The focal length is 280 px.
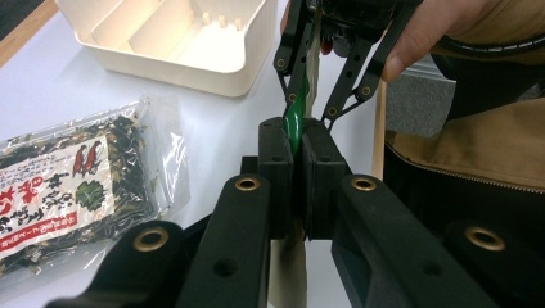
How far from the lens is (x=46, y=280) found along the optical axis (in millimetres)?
235

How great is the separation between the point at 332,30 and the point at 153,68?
0.767ft

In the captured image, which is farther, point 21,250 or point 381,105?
point 381,105

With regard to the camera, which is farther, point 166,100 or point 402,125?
point 402,125

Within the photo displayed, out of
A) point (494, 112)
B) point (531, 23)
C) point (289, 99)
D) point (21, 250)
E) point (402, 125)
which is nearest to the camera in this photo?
point (289, 99)

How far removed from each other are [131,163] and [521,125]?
0.383 metres

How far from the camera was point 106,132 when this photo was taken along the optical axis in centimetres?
30.7

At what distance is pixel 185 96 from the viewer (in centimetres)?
34.7

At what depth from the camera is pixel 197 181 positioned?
29.0 centimetres

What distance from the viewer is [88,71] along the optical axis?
37.5 cm

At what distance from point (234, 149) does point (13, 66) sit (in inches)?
13.71

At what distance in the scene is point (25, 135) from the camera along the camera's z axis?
1.022ft

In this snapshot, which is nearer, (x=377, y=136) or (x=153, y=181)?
(x=153, y=181)

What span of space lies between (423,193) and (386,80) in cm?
20.5

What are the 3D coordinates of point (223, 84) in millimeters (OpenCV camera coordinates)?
(-56, -80, 316)

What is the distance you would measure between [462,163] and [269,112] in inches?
8.45

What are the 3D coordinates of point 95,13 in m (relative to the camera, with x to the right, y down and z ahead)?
(-0.214, -0.171, 0.336)

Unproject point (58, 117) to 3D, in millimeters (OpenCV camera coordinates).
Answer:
(-260, -45, 336)

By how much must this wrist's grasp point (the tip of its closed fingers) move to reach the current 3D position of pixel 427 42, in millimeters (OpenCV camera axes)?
(85, -60, 53)

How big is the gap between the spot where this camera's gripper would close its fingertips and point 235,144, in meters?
0.209

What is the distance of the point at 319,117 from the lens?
1.069 feet

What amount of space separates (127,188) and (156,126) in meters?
0.080

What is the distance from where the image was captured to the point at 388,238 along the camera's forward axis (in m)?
0.058

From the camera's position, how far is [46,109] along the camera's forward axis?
0.343m

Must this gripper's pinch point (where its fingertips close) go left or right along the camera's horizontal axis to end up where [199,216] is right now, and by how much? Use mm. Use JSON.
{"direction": "left", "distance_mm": 75}

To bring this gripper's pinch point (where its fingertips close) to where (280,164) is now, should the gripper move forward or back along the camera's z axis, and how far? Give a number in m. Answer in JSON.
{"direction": "back", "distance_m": 0.025}

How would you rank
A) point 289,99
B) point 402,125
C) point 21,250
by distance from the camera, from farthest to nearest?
1. point 402,125
2. point 21,250
3. point 289,99
